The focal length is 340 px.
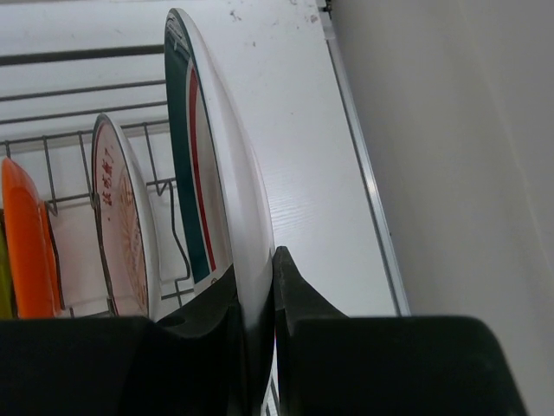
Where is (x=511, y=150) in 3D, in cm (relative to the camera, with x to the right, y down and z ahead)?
(18.9, -4.9, 27.6)

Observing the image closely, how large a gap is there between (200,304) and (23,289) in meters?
0.162

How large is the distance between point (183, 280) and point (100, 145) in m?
0.148

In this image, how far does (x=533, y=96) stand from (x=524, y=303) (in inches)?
6.75

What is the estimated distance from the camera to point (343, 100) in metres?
0.428

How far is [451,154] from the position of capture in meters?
0.337

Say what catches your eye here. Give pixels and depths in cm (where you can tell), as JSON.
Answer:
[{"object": "green-and-red ringed plate", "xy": [217, 199]}, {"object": "orange plate", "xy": [26, 243], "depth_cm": 19.6}, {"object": "sunburst plate", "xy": [122, 225]}]

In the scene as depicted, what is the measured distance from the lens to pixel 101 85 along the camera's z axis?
354 millimetres

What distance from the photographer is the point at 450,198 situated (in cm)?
34.9

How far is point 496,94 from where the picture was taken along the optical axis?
0.277m

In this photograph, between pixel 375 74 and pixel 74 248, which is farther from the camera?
pixel 375 74

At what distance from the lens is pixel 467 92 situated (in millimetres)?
302

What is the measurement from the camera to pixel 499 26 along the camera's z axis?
0.864 feet

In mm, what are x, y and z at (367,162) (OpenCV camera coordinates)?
(109, -59, 419)

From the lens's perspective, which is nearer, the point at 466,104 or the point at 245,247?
the point at 245,247

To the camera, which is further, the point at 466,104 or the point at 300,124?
the point at 300,124

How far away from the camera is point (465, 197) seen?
1.086 ft

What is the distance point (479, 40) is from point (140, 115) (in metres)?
0.324
